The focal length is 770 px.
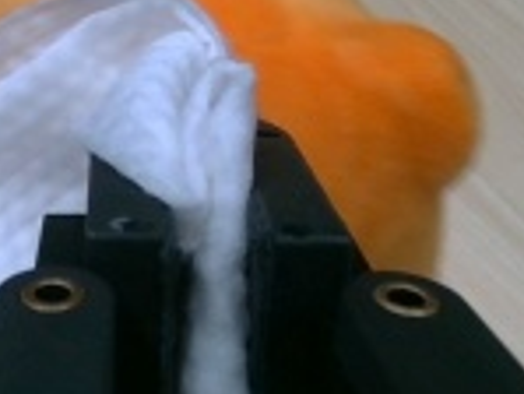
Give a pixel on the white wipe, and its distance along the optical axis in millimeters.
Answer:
(43, 152), 95 millimeters

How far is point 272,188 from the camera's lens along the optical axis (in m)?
0.09

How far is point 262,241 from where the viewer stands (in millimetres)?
80

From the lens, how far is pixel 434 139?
10.9 centimetres

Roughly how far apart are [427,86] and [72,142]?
0.156ft

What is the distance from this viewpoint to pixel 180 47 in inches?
3.90

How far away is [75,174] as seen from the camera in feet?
0.32

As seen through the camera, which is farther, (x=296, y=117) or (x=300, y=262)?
(x=296, y=117)

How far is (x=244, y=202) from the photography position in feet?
0.28

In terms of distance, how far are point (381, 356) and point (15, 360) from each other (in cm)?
2.9

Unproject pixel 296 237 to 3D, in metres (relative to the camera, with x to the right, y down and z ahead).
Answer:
(0.003, 0.004, 0.076)

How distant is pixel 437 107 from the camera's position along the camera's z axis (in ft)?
0.35

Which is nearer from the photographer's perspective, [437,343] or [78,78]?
[437,343]

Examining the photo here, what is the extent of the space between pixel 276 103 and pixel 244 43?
11mm

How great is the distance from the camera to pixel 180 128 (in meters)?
0.09

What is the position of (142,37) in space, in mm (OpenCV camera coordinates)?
(-16, -22, 102)

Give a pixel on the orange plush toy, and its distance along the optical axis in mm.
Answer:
(279, 26), 113 mm

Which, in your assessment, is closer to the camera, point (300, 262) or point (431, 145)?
point (300, 262)
